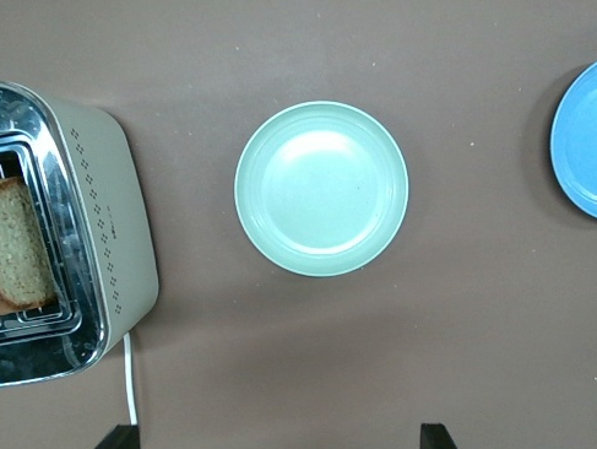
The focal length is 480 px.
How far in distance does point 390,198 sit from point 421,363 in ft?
0.714

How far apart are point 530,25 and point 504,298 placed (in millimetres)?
323

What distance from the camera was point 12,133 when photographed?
0.379m

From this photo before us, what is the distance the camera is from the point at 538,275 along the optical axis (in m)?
0.580

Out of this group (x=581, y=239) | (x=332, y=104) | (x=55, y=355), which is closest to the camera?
(x=55, y=355)

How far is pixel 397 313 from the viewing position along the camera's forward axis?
1.922ft

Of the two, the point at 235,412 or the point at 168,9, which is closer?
the point at 168,9

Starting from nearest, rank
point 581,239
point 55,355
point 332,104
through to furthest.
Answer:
1. point 55,355
2. point 332,104
3. point 581,239

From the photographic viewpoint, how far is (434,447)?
128mm

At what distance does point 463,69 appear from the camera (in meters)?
0.552

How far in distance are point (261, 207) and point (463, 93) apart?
270 mm

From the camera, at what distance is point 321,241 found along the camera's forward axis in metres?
0.568

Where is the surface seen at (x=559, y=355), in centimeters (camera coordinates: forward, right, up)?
(59.3, 33.8, -16.9)

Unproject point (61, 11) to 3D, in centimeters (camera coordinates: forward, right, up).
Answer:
(54.3, -26.0, 23.4)

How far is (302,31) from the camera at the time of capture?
0.547 meters

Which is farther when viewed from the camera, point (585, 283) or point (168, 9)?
point (585, 283)

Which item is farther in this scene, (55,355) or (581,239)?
(581,239)

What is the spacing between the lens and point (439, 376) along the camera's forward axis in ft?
1.954

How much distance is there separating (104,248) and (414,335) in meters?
0.378

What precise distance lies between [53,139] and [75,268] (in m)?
0.104

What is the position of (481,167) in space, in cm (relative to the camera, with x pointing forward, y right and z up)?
(56.5, 21.8, 6.8)

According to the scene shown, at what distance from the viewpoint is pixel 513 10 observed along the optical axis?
0.545m

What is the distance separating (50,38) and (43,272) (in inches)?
11.66
